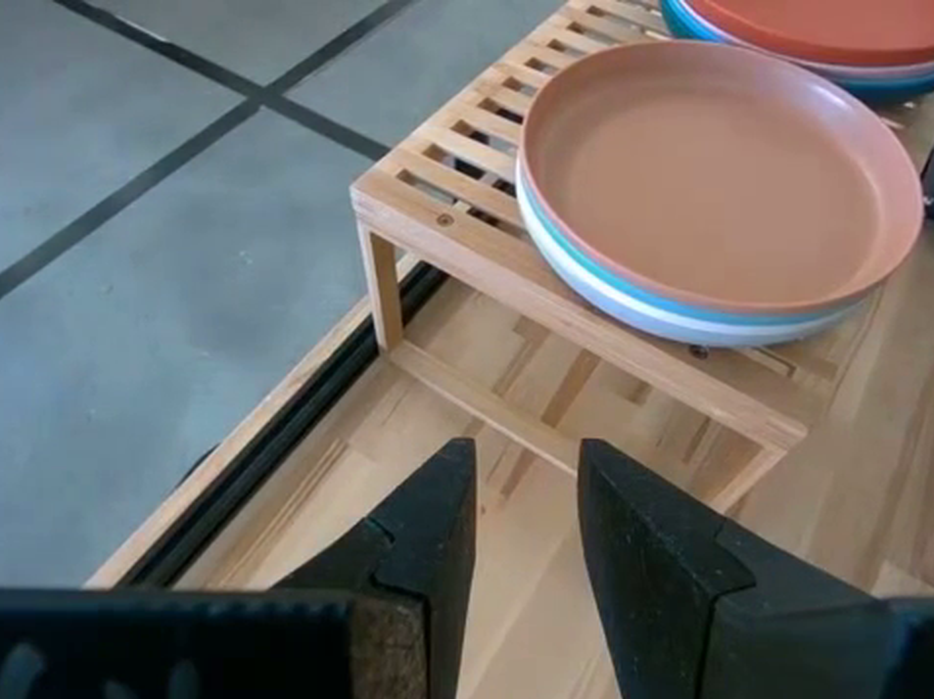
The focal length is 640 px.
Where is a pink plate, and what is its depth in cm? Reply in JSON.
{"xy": [721, 186], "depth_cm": 31.6}
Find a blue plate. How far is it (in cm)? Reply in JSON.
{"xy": [633, 294], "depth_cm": 26.2}
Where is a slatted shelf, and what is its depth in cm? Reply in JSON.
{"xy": [457, 167], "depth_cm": 36.2}
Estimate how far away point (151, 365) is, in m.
1.466
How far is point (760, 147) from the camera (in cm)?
32.9
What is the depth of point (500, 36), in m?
2.292
